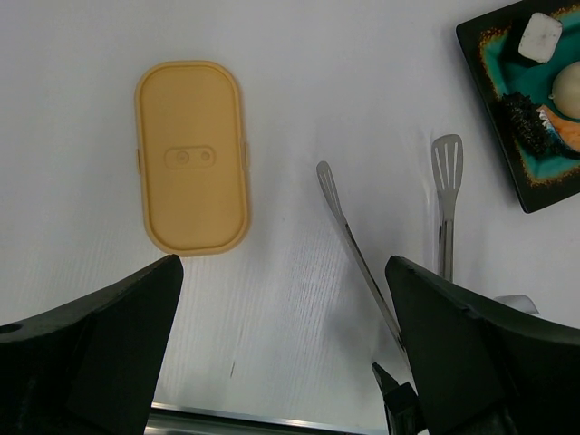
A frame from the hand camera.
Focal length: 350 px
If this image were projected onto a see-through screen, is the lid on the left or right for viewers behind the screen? Right.
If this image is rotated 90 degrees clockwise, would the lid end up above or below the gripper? Above.
